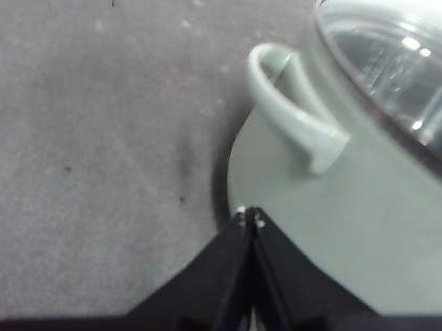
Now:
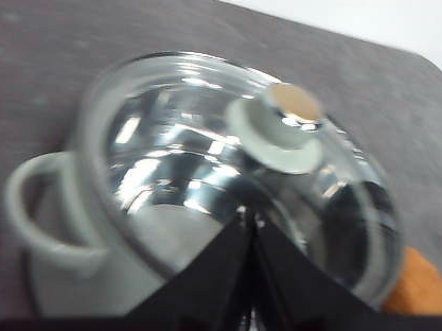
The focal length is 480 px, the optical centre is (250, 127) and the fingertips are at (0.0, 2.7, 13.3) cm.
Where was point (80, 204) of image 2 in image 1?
[315, 89]
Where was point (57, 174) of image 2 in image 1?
[287, 68]
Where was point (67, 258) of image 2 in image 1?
[308, 131]
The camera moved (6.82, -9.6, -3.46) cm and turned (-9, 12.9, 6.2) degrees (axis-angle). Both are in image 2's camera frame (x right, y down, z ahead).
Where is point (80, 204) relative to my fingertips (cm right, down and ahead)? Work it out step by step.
Match in image 1: (315, 89)
Lens distortion: small
Without the rotation = (315, 89) rotated by (9, -12.9, -6.2) degrees = (198, 11)
Disparity in y = 11 - 204 = -193 px
Pixels from centre = 11 - 127 = -116 px
Depth = (focal length · move down - pixels from centre · move ahead) / disparity = (480 · (-9.6) - (-116) · (-3.46)) / (-193) = (-4608 - 401.36) / (-193) = -5009.36 / (-193) = 26.0 cm
Right of the camera = (x - centre x) · depth / focal length = (80 - 250) · 26.0 / 480 = -9.2 cm
Down from the camera = (y - centre y) · depth / focal length = (204 - 127) · 26.0 / 480 = 4.2 cm
Offset = (right, down, depth) - fingertips = (-9.2, 4.2, 26.0) - (0.0, 2.7, 13.3) = (-9.2, 1.5, 12.7) cm
Is that point where the fingertips would close? no
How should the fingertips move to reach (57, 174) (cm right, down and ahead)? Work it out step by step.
Match in image 1: (287, 68)
Lens distortion: small
Without the rotation = (287, 68) rotated by (9, -12.9, -6.2) degrees = (167, -10)
Disparity in y = -10 - 174 = -184 px
Pixels from centre = -10 - 127 = -137 px
Depth = (focal length · move down - pixels from centre · move ahead) / disparity = (480 · (-9.6) - (-137) · (-3.46)) / (-184) = (-4608 - 474.02) / (-184) = -5082.02 / (-184) = 27.6 cm
Right of the camera = (x - centre x) · depth / focal length = (57 - 250) · 27.6 / 480 = -11.1 cm
Down from the camera = (y - centre y) · depth / focal length = (174 - 127) · 27.6 / 480 = 2.7 cm
Offset = (right, down, depth) - fingertips = (-11.1, 2.7, 27.6) - (0.0, 2.7, 13.3) = (-11.1, 0.0, 14.3) cm
Is that point where the fingertips would close? no
